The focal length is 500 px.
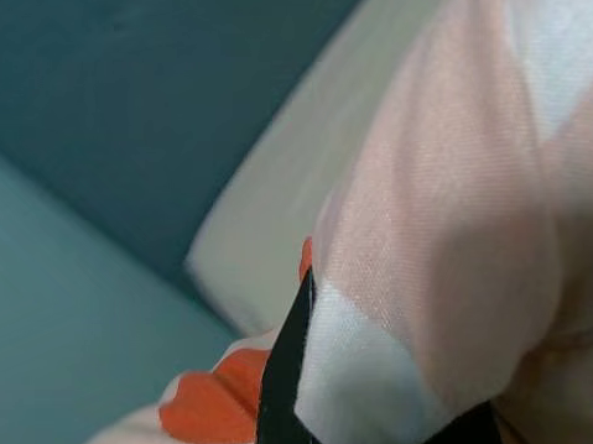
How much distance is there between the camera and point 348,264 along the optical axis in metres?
0.063

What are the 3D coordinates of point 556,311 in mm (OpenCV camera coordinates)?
(35, 12, 67)

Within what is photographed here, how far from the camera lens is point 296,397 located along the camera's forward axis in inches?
2.61

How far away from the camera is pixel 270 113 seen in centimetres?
85.9

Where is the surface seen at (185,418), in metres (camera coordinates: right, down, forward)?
(-0.024, 0.042, 0.110)

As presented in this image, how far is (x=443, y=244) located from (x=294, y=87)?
85.6cm

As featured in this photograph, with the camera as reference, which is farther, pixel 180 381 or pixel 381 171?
pixel 180 381

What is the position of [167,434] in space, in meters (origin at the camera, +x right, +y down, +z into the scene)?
(-0.027, 0.045, 0.110)

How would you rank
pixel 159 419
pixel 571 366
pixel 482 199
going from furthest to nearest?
pixel 159 419 → pixel 571 366 → pixel 482 199

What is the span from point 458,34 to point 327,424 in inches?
2.04

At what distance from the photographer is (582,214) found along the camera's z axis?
0.193 ft

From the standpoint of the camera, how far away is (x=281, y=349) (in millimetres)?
74

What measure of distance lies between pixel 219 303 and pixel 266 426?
0.693m

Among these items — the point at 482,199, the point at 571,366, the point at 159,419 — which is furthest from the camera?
the point at 159,419

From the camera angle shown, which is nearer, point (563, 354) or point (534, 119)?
point (534, 119)

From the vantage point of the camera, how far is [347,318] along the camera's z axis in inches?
2.41

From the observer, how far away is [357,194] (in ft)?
0.213

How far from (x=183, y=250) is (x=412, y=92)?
782mm

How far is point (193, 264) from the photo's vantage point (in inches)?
32.81

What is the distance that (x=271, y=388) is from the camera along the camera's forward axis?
0.071 meters

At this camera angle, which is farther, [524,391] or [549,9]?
[524,391]

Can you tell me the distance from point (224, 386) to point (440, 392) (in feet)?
0.195
